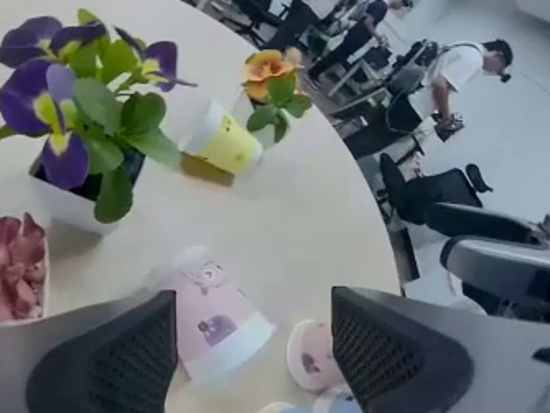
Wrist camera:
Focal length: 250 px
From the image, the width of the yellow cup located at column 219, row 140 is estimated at 54 mm.
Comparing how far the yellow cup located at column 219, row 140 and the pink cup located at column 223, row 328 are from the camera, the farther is the yellow cup.
